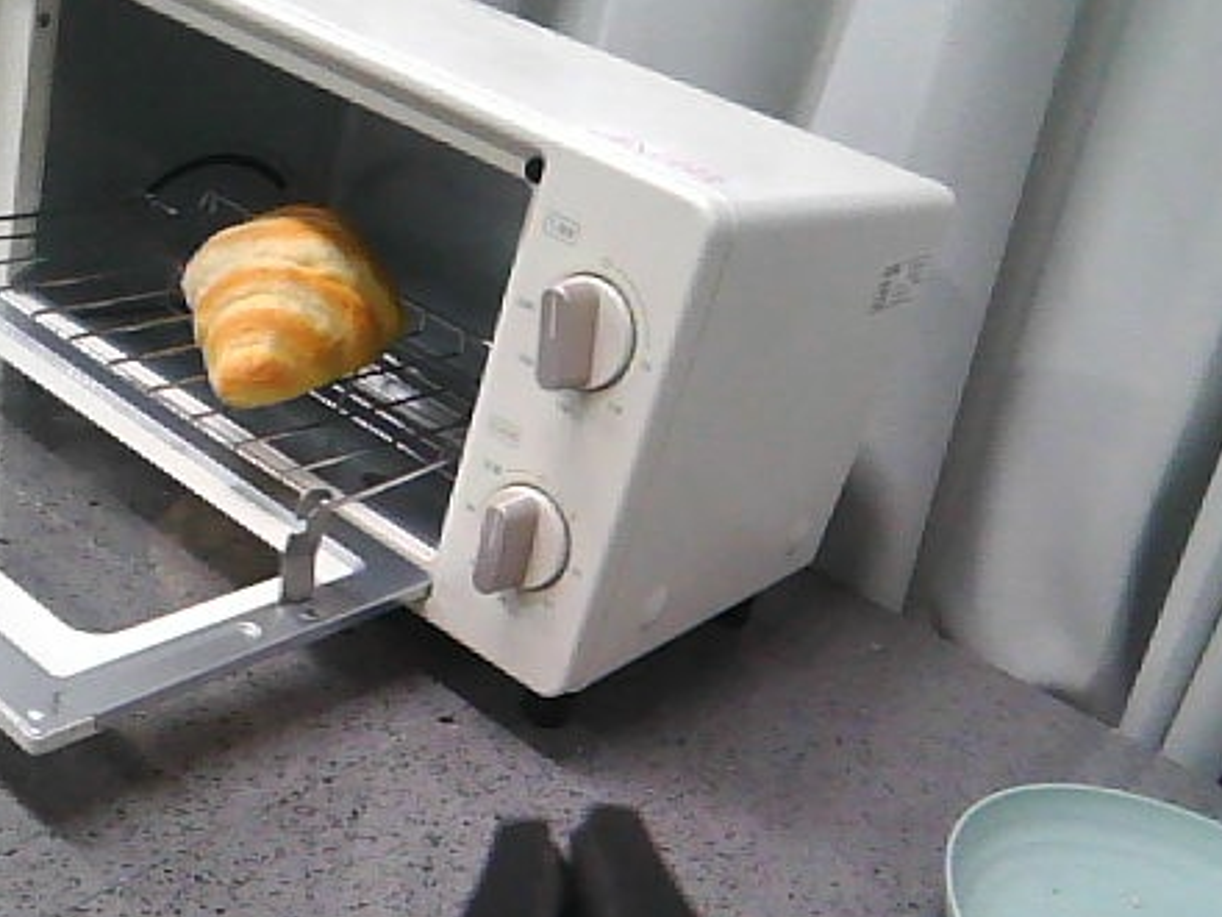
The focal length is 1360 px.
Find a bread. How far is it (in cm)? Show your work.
Pixel: (290, 295)
Endpoints: (196, 336), (379, 269)
Size in pixels = √((379 − 196)² + (336 − 269)²) = 195 px
Real size ≈ 7.4 cm
Depth = focal length × real size ÷ size in pixels = 1360 × 7.4 ÷ 195 = 51.6 cm
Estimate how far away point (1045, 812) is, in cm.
51.0
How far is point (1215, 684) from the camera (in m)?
0.628
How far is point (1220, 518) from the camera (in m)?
0.608
